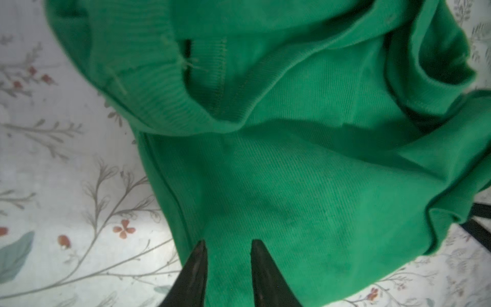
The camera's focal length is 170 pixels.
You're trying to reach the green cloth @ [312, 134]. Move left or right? Right.
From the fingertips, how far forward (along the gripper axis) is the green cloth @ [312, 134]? About 5.1 centimetres.
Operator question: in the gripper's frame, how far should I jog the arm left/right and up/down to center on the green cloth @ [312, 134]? Right: 5.9 centimetres, up: 4.4 centimetres.
